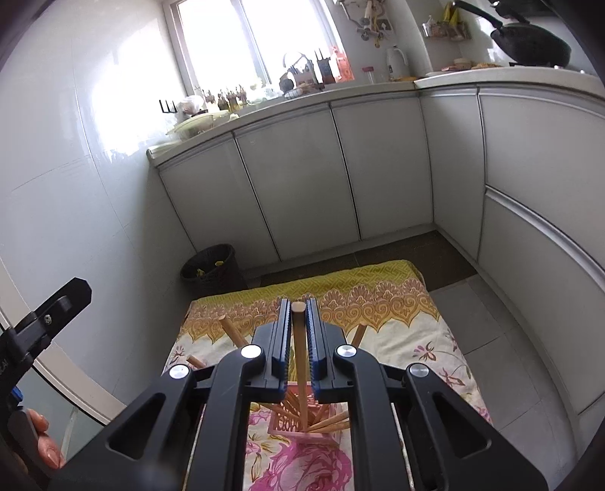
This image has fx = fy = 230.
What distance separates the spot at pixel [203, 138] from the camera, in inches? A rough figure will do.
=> I'd estimate 32 inches.
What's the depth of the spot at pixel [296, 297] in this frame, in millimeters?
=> Around 545 millimeters.
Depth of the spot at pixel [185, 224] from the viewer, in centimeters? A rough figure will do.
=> 103 centimeters from the camera.
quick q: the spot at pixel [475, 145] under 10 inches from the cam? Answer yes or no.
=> No
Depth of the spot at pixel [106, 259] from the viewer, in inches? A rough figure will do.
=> About 21 inches.
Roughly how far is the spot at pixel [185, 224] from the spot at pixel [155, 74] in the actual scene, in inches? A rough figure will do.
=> Somewhere around 38 inches.
